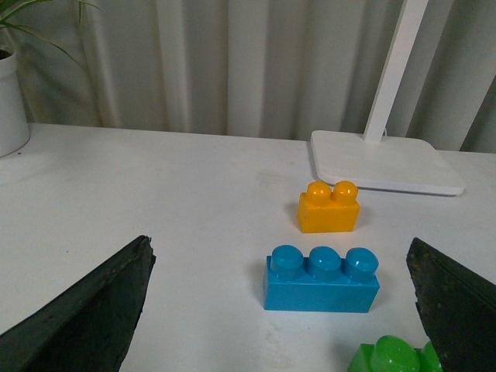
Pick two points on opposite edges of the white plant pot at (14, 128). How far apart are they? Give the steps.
Physical size ~ 14.9 cm
Opposite edges: (14, 54), (14, 150)
Size in the image = 150 - 54 = 96 px
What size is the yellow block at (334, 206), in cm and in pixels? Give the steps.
Physical size ~ 6.9 cm
Opposite edges: (298, 206), (359, 206)
Size in the image = 359 - 298 = 61 px
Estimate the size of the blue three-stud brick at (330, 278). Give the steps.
Physical size ~ 9.7 cm
Opposite edges: (264, 277), (377, 280)
Size in the image = sqrt((377 - 264)**2 + (280 - 277)**2) = 113 px
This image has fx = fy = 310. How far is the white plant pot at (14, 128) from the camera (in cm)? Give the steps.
Distance from the camera = focal length * physical size / size in the image = 310 * 14.9 / 96 = 48.1 cm
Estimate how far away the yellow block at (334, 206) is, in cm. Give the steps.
Distance from the camera = focal length * physical size / size in the image = 310 * 6.9 / 61 = 35.1 cm
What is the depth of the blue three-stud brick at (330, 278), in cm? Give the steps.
Distance from the camera = focal length * physical size / size in the image = 310 * 9.7 / 113 = 26.6 cm
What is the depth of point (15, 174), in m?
0.45
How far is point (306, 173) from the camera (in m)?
0.49
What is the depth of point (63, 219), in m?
0.38
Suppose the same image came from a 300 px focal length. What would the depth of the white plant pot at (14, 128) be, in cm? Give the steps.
Distance from the camera = focal length * physical size / size in the image = 300 * 14.9 / 96 = 46.6 cm
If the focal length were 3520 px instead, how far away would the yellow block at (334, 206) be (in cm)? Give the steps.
Distance from the camera = focal length * physical size / size in the image = 3520 * 6.9 / 61 = 398.2 cm
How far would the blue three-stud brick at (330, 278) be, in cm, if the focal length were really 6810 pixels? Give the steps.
Distance from the camera = focal length * physical size / size in the image = 6810 * 9.7 / 113 = 584.6 cm
